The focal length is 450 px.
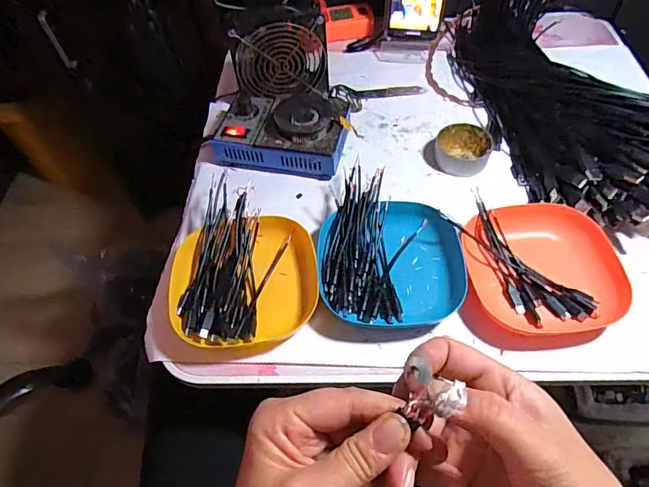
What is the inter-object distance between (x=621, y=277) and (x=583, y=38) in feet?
1.40

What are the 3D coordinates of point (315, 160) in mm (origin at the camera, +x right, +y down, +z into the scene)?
(-10, -96, 518)

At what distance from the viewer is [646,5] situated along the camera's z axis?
2.262 feet

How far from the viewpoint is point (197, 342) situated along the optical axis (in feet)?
1.35

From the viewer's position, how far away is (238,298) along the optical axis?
1.431 feet

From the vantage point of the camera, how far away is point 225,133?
0.53m

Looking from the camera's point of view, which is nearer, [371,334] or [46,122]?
[371,334]

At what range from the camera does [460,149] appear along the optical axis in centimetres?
54.0

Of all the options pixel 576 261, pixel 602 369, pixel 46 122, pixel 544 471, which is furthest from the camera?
pixel 46 122

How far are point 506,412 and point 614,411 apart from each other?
56.9cm

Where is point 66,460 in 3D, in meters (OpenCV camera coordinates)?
(-0.568, 0.478, 0.999)

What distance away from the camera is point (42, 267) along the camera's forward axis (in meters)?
1.29

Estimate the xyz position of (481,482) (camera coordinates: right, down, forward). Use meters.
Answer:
(0.085, 0.129, 0.244)

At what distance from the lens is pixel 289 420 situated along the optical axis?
22.3cm

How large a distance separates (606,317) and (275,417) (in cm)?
33.1

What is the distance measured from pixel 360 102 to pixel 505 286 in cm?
31.9

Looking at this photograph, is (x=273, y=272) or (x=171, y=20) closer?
(x=273, y=272)

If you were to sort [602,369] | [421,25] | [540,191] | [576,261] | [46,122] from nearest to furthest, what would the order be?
[602,369] < [576,261] < [540,191] < [421,25] < [46,122]

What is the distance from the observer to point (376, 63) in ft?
2.16

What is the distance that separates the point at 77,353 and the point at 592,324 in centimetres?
100.7

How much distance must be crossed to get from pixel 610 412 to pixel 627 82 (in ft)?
1.50

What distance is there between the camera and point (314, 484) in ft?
0.66

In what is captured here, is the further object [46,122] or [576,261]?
[46,122]
